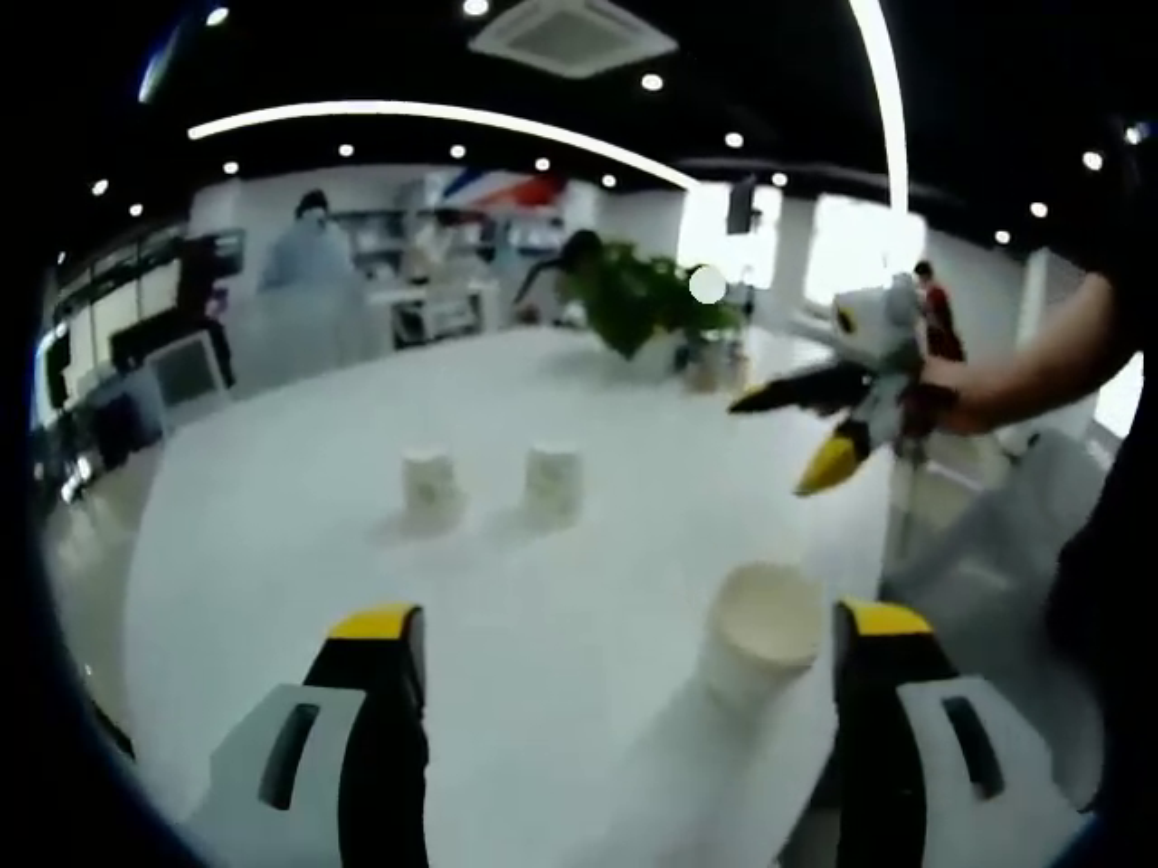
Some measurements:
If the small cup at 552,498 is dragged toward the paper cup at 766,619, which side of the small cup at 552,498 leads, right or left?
Right

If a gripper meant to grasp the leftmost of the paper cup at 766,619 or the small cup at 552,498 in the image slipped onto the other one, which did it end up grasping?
The paper cup

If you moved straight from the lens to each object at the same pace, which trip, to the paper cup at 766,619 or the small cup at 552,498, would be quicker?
The paper cup

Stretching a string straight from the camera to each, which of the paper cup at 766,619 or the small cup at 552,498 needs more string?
The small cup

